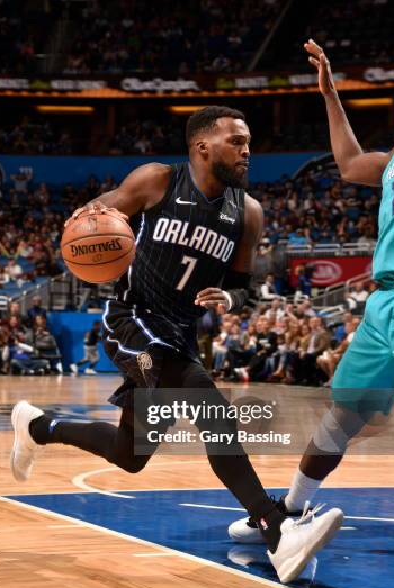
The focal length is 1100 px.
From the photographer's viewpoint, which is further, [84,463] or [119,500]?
[84,463]

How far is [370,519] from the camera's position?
20.5 ft

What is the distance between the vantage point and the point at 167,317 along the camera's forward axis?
5.18 meters

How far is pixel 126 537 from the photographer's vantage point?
5.46m

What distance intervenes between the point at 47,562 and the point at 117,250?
1.42 m

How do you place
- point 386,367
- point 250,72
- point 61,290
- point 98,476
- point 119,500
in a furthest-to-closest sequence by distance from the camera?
point 250,72 → point 61,290 → point 98,476 → point 119,500 → point 386,367

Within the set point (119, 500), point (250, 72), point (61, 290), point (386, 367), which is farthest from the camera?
point (250, 72)

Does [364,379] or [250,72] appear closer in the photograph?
[364,379]

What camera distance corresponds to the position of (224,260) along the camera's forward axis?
5230 mm

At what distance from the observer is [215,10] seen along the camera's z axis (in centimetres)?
3860

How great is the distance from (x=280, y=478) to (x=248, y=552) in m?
2.63

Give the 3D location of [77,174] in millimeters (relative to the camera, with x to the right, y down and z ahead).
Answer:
(-4018, -3999, 36825)

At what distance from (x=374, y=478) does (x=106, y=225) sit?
398cm

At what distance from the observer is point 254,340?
818 inches

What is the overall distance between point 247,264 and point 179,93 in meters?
31.6

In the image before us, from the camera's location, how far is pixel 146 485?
7.51 metres

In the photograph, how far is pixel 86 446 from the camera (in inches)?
218

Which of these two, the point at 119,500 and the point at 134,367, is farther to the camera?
the point at 119,500

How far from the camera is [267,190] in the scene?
33.3 meters

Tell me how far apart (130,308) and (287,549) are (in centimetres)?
142

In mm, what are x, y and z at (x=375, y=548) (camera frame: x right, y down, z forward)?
(875, 1248, 5381)

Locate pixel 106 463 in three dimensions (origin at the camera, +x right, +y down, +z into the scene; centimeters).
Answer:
(-73, 136, 880)

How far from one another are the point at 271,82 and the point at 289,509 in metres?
30.7
